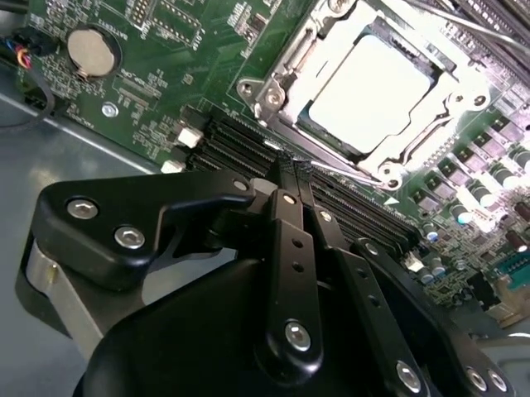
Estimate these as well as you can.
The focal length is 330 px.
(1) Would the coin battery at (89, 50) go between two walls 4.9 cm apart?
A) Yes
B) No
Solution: A
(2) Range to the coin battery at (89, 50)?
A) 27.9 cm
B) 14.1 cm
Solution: B
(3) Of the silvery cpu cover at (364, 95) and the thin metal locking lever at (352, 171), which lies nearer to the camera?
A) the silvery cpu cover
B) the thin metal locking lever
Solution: A
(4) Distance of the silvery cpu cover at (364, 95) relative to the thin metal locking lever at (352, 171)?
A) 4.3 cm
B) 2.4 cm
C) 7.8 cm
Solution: A
